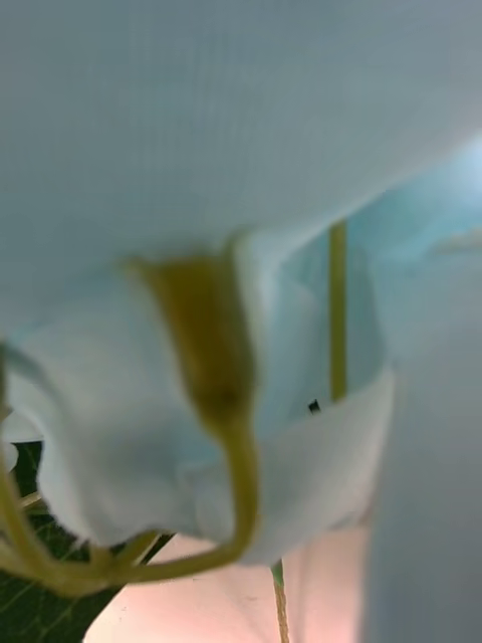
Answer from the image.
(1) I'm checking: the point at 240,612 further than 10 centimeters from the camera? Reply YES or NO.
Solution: YES
